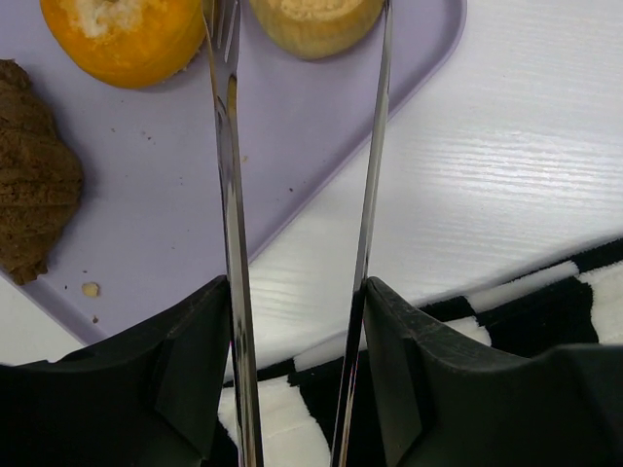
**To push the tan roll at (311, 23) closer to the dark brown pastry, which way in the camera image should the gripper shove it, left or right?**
Left.

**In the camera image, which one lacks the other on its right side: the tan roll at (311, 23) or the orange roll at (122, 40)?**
The tan roll.

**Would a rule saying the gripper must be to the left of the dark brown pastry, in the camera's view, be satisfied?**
No.

